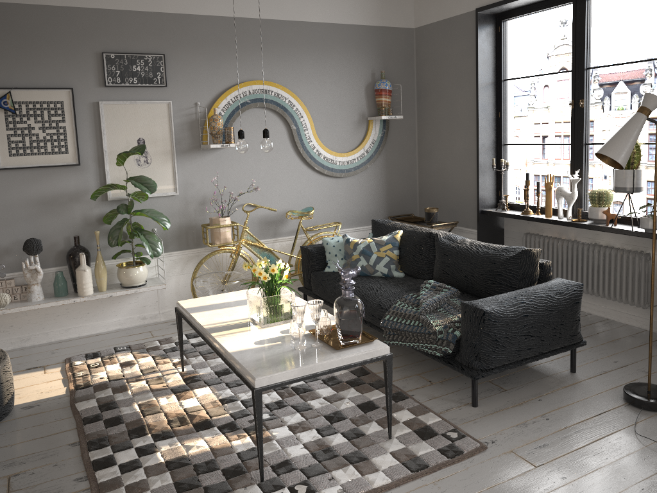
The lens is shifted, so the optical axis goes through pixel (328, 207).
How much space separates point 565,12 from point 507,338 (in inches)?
1678

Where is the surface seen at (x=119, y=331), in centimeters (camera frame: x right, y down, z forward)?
(-174, 103, 473)

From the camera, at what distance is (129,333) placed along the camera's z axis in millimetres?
4669

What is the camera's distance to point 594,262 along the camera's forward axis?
4522 mm

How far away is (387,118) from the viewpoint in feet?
18.3

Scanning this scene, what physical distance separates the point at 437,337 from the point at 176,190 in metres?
2.69

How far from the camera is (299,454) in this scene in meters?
2.76

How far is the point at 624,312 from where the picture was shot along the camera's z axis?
14.6 feet

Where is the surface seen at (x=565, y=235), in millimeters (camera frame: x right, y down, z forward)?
(2033, 242, 4868)

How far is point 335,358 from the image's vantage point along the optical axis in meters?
2.68

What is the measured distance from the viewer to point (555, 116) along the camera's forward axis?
4162cm

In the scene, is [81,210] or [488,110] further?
[488,110]

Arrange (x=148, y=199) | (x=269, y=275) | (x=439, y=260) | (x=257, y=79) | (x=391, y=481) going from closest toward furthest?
(x=391, y=481), (x=269, y=275), (x=439, y=260), (x=148, y=199), (x=257, y=79)

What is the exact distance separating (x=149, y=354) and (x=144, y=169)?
155 cm

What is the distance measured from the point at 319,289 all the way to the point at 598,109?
39235 millimetres

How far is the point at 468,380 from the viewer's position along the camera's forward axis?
3544mm

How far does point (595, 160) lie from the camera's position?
3905cm

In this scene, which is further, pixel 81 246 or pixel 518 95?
pixel 518 95

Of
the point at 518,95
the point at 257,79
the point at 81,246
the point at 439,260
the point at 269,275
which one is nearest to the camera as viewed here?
the point at 269,275

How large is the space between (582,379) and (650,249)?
1.34 meters

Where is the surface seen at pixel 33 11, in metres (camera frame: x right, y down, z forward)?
(-2.23, -1.49, 4.30)

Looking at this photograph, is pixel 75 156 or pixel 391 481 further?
pixel 75 156

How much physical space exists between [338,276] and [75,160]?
7.54ft
